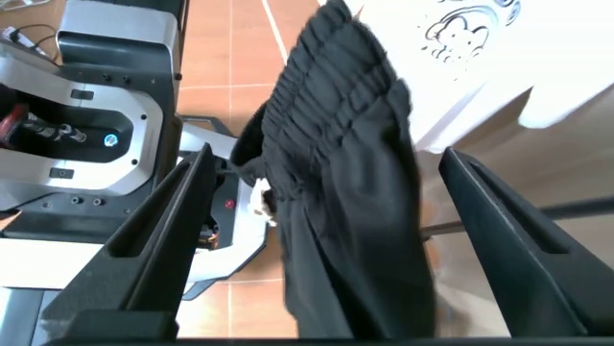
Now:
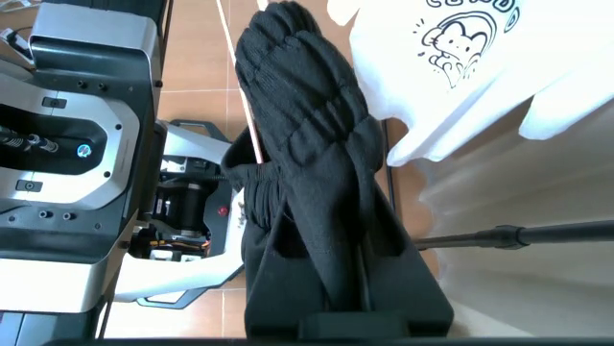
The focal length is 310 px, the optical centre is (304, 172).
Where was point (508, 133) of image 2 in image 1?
[508, 124]
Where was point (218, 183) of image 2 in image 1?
[225, 176]
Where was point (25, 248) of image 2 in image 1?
[60, 232]
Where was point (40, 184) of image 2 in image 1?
[72, 171]
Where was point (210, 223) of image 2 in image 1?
[217, 216]
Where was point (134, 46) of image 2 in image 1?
[156, 40]
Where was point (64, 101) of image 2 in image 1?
[92, 93]
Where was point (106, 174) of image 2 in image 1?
[134, 162]
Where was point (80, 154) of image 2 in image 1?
[107, 143]
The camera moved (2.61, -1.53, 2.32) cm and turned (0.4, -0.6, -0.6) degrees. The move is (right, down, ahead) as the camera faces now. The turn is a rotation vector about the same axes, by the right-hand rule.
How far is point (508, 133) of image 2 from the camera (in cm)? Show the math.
Same point in image 1: (508, 124)
Lens distortion: small
Without the rotation = (508, 124) rotated by (-0.4, 0.6, 0.6) degrees = (513, 128)
Parallax in x = 513 - 508 = 5 px, too small to triangulate
Depth by eye ≈ 80.3 cm
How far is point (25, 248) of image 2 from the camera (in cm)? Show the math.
Same point in image 1: (60, 232)
Lens distortion: small
Without the rotation = (60, 232) rotated by (-0.4, 0.6, 0.6) degrees = (64, 231)
Parallax in x = 64 - 25 = 39 px
Pixels from centre = 64 - 304 = -240 px
Depth = (focal length * move right - pixels from centre * move ahead) / parallax = (310 * 2.61 - (-240) * 2.32) / 39 = (809.1 - (-556.8)) / 39 = 1365.9 / 39 = 35.0 cm
